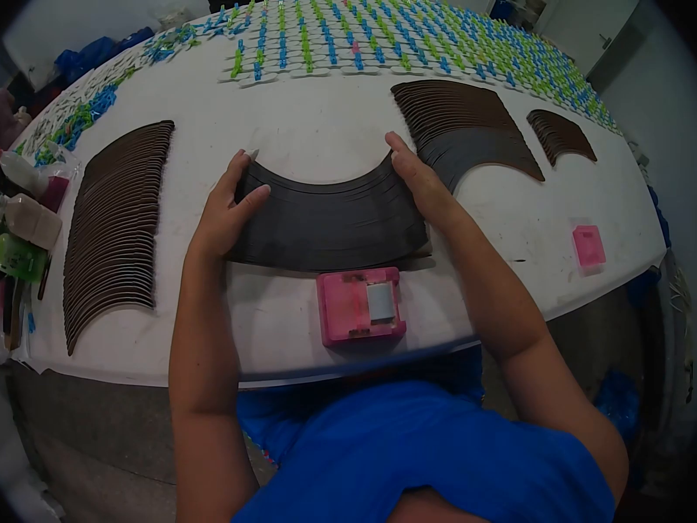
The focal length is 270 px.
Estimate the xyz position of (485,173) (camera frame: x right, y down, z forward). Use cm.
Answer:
(26.2, -16.8, 44.1)

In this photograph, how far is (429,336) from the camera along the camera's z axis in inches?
14.44

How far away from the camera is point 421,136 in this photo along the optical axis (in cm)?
44.4

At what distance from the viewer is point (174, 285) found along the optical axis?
35.6 centimetres

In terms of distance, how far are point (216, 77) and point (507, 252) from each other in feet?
2.398

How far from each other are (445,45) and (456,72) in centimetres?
15.1

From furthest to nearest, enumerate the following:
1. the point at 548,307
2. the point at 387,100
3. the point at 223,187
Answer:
1. the point at 387,100
2. the point at 548,307
3. the point at 223,187

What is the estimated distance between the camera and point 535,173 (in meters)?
0.458

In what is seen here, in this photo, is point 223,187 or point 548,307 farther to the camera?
point 548,307

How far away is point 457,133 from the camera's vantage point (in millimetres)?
448

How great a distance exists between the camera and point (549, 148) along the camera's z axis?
47.7 centimetres

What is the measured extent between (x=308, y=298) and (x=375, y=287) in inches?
3.77

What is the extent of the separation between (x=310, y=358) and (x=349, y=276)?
0.125 meters

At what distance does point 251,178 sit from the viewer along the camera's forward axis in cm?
39.5

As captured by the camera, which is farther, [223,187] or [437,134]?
[437,134]

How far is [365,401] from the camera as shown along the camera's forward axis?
0.368 meters

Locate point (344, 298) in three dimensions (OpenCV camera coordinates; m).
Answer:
(-0.005, 0.047, 0.341)

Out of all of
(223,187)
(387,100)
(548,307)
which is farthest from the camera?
(387,100)

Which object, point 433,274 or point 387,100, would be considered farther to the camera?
point 387,100

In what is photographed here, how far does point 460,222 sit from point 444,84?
0.394 meters

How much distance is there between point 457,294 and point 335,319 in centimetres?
19.5

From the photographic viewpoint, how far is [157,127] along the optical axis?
1.344 feet

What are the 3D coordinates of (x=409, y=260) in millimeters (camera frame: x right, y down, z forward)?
(89, -2, 388)
